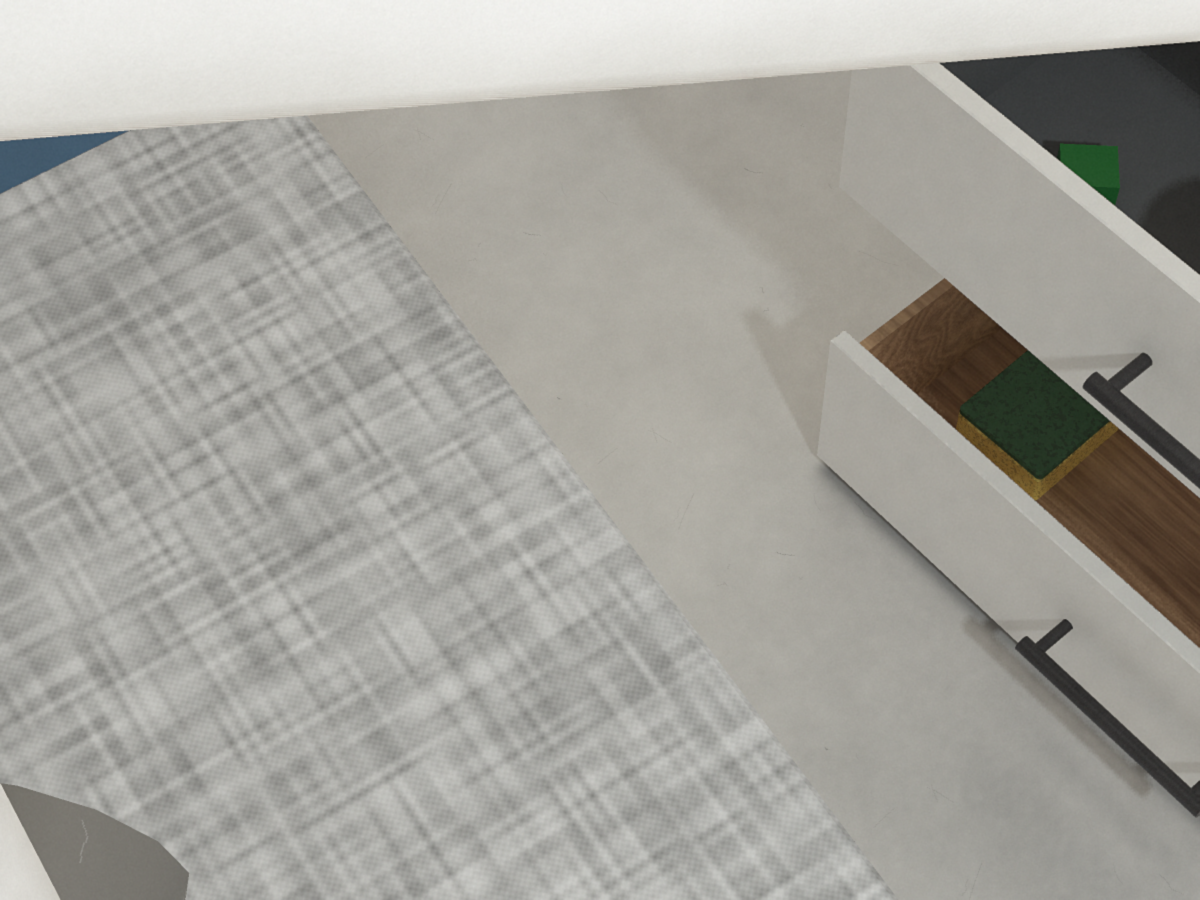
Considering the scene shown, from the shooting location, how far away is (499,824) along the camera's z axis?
30.55 inches

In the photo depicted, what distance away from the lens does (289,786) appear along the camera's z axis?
0.78 metres

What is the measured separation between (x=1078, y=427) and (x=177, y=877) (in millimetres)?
1068

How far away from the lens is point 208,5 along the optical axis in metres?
0.29

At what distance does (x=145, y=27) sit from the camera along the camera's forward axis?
0.933 ft

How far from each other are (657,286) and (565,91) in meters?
1.33

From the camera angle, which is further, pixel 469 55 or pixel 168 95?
pixel 469 55

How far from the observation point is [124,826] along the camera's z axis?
0.57 metres

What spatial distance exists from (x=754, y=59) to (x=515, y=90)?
0.04m

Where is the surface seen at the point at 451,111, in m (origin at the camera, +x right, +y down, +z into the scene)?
(-0.109, -0.248, 1.763)

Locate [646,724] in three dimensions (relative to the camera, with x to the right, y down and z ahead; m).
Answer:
(0.015, 0.091, 0.793)

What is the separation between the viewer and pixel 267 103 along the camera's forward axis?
310 mm

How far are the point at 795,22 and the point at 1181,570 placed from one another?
1.25 m

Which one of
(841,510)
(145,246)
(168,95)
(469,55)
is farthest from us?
(841,510)

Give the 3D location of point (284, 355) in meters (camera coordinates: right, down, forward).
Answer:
(-0.114, -0.034, 0.872)

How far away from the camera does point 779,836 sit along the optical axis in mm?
772

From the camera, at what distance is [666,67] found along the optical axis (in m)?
0.35

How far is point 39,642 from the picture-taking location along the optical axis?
0.81 meters

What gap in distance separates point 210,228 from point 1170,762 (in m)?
0.78

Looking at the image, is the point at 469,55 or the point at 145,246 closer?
the point at 469,55

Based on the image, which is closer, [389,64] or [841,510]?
[389,64]

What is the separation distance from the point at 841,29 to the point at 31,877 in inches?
10.10

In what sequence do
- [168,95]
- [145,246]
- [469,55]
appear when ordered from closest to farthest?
[168,95], [469,55], [145,246]
